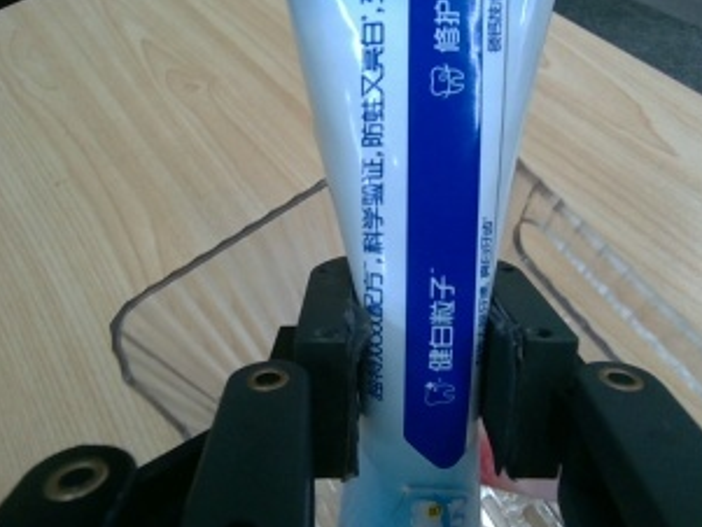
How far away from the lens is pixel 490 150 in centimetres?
7.5

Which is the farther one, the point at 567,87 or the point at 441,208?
the point at 567,87

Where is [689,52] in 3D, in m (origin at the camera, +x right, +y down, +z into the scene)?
(0.774, -0.483, 1.130)

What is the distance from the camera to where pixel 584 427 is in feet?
0.21

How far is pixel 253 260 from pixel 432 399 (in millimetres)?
166

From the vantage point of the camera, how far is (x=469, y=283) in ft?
0.26

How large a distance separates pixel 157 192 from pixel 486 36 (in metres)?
0.22

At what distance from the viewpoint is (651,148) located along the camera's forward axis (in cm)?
24.8

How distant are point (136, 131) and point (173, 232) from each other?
0.08m

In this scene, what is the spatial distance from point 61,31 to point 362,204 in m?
0.36

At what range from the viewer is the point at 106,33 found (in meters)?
0.34

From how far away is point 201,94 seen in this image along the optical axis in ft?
0.97

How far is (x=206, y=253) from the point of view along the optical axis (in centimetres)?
24.0

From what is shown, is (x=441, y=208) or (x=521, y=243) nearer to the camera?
(x=441, y=208)

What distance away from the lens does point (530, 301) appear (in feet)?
0.27

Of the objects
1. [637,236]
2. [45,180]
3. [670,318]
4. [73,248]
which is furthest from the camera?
[45,180]

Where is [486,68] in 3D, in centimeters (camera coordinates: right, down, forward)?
(1.9, -2.8, 7.2)

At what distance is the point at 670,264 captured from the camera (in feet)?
0.71

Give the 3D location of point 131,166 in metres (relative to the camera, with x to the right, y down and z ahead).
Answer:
(-0.116, -0.051, 0.273)

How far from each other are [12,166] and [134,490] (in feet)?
0.94

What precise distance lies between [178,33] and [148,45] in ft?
0.07

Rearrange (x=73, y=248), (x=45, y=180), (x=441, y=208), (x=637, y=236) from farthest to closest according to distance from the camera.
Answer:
(x=45, y=180) → (x=73, y=248) → (x=637, y=236) → (x=441, y=208)

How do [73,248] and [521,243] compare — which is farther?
[73,248]
